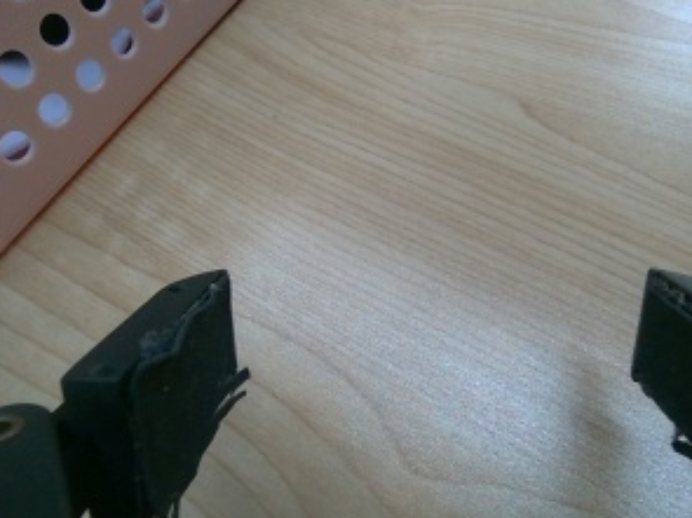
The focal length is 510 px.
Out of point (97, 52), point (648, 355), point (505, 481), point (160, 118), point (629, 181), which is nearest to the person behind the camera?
point (648, 355)

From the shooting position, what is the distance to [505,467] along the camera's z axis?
0.368 ft

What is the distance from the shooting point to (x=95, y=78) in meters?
0.163

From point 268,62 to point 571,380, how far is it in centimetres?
14.4

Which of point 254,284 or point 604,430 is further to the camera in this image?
point 254,284

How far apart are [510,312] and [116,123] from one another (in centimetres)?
13.9

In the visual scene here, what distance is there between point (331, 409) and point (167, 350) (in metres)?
0.062

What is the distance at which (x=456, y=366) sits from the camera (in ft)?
0.408

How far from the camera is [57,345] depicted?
0.483 feet

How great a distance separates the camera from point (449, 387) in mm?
122

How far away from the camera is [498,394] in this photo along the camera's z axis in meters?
0.119

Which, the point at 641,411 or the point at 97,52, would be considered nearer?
the point at 641,411

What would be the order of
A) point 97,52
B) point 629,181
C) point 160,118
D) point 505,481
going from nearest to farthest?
1. point 505,481
2. point 629,181
3. point 97,52
4. point 160,118

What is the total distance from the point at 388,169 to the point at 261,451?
8.6cm

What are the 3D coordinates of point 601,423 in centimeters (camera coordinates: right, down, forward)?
(5.9, 3.8, 11.2)

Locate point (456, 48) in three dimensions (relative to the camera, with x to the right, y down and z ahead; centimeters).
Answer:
(3.8, -7.2, 17.2)

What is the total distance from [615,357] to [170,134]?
151 millimetres

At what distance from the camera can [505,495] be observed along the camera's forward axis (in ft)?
0.359

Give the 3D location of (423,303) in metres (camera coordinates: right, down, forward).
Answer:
(0.021, 0.012, 0.133)

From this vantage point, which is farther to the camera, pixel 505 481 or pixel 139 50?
pixel 139 50

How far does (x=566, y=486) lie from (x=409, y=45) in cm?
14.4

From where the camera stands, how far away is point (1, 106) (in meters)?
0.142

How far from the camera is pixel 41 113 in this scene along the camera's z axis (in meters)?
0.154
